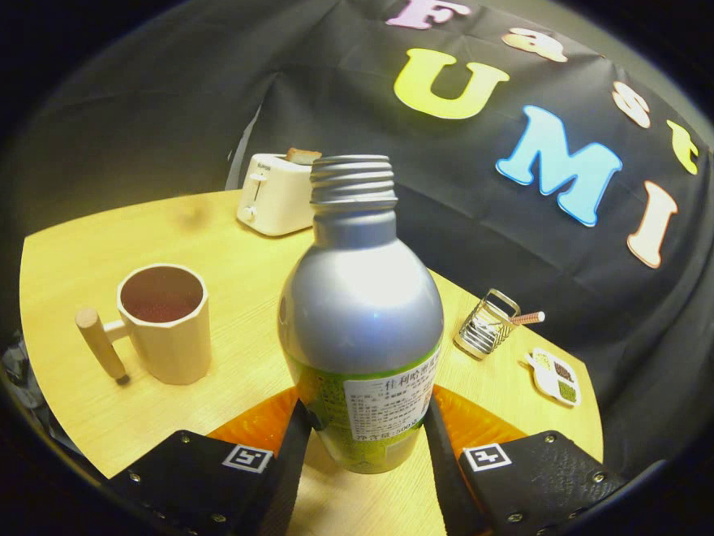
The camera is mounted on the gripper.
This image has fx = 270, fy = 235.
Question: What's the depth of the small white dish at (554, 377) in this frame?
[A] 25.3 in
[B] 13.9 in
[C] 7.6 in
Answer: [B] 13.9 in

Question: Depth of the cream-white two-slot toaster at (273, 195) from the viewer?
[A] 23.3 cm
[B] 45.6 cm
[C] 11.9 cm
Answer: [B] 45.6 cm

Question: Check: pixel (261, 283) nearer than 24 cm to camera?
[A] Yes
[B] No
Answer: [B] No

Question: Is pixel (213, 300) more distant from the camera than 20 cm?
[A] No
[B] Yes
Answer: [B] Yes

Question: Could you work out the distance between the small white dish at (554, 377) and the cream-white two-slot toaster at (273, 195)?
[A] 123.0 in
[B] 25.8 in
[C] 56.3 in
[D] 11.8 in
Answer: [B] 25.8 in

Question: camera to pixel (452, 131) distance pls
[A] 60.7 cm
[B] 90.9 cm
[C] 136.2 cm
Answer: [A] 60.7 cm

